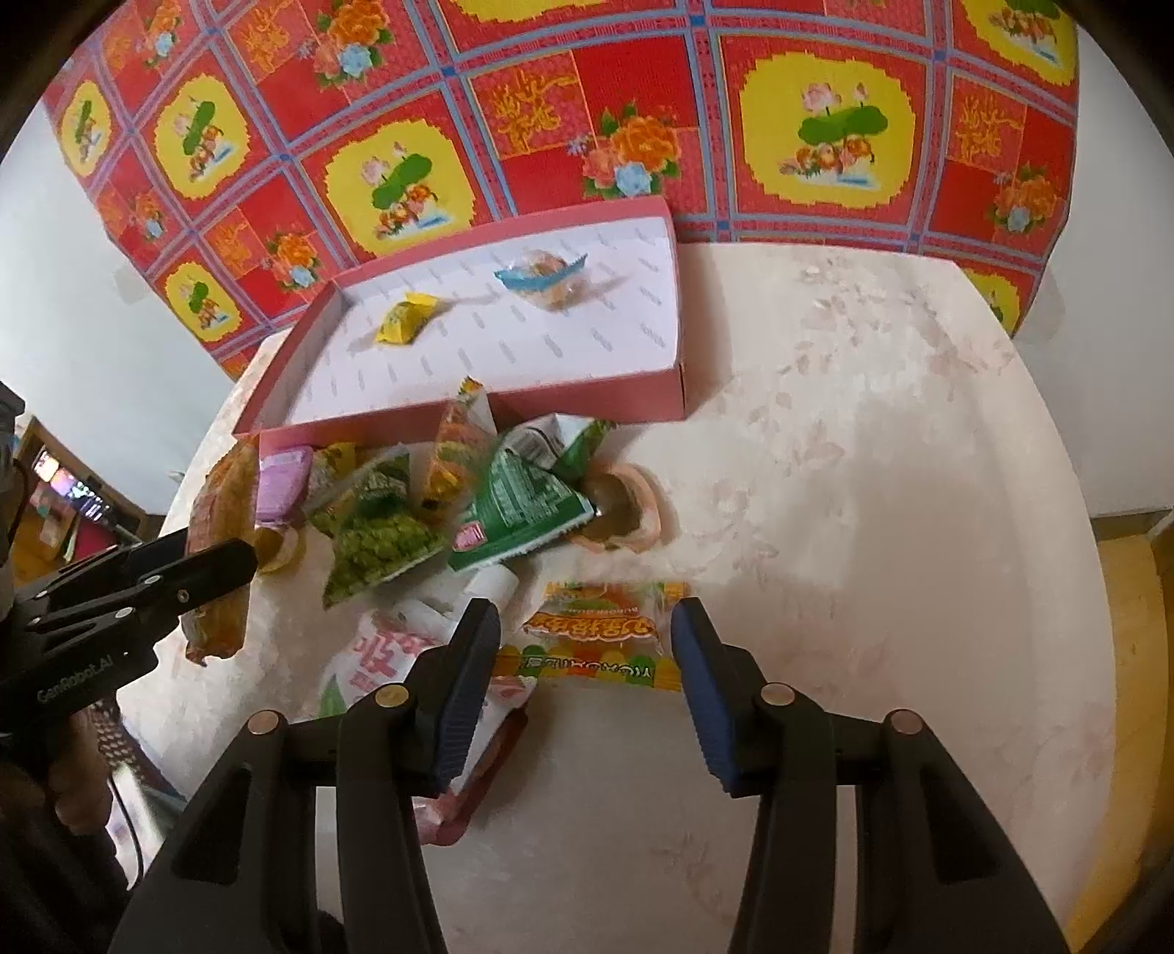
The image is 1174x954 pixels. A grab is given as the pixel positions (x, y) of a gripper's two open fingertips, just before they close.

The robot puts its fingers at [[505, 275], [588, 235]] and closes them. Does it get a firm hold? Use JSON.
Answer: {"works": false, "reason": "misses"}

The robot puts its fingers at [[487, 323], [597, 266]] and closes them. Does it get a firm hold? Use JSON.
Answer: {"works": true}

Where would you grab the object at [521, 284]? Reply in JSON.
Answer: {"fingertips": [[498, 322], [592, 270]]}

